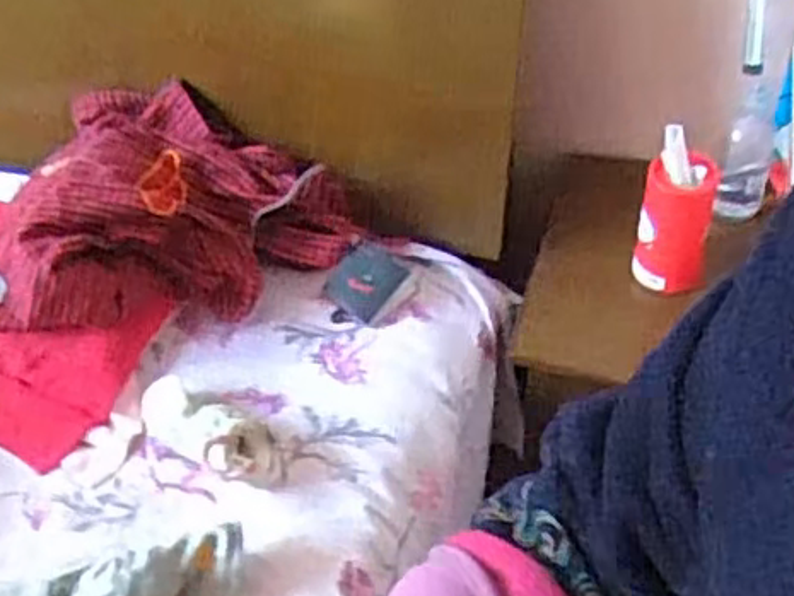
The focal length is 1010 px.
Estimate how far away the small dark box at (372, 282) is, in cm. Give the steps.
Edges: (395, 251), (337, 311)
Physical size ≈ 9.2 cm
Size in pixels = √((395 − 337)² + (311 − 251)²) = 83 px
Distance = focal length × physical size ÷ size in pixels = 1010 × 9.2 ÷ 83 = 112.0 cm
